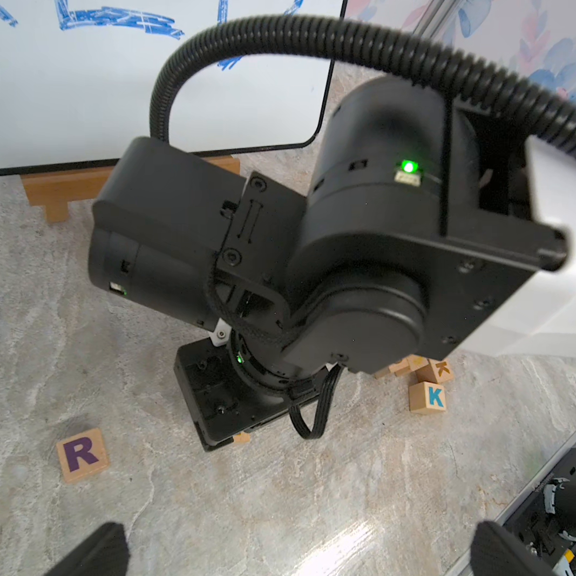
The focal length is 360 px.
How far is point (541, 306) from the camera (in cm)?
10.5
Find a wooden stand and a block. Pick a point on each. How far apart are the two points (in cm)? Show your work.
Wooden stand: at (52, 190), depth: about 29.8 cm
Block: at (80, 451), depth: about 26.9 cm
Gap in the image plane: about 19.6 cm
Depth gap = 29.8 - 26.9 = 2.9 cm
Straight-line distance = sqrt(gap in the image plane^2 + depth gap^2) = sqrt(19.6^2 + 2.9^2) = 19.8 cm
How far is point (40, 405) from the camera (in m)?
0.292
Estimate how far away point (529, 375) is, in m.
0.556
